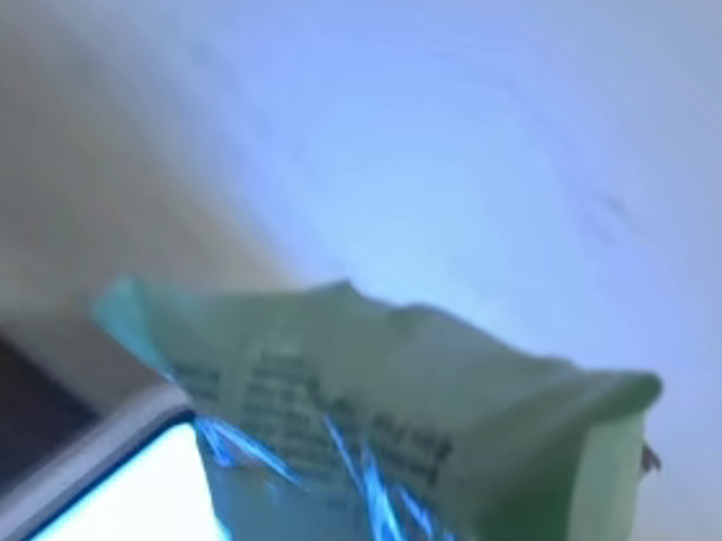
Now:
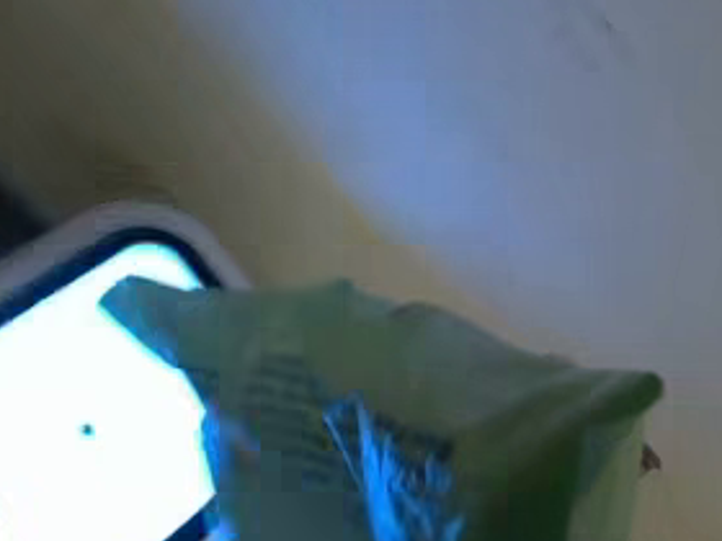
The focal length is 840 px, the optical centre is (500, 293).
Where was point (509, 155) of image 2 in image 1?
[529, 321]
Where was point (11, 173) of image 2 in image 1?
[33, 344]
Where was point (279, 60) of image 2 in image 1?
[312, 243]
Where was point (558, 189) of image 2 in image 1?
[575, 348]
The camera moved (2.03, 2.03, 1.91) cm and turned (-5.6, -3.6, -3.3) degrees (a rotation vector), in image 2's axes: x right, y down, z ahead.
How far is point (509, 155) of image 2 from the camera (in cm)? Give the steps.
In image 1: (529, 321)
Lens distortion: small
Without the rotation = (529, 321) rotated by (5.6, 3.6, 3.3) degrees = (583, 242)
Disparity in y = 242 - 155 = 87 px
Pixels from centre = 242 - 293 = -51 px
Depth = (focal length * move down - pixels from centre * move ahead) / disparity = (840 * 2.03 - (-51) * 1.91) / 87 = (1705.2 - (-97.41)) / 87 = 1802.61 / 87 = 20.7 cm
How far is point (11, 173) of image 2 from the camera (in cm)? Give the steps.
In image 1: (33, 344)
Lens distortion: small
Without the rotation = (33, 344) rotated by (5.6, 3.6, 3.3) degrees = (100, 237)
Disparity in x = 100 - 11 = 89 px
Pixels from centre = 100 - 500 = -400 px
Depth = (focal length * move right - pixels from centre * move ahead) / disparity = (840 * 2.03 - (-400) * 1.91) / 89 = (1705.2 - (-764)) / 89 = 2469.2 / 89 = 27.7 cm
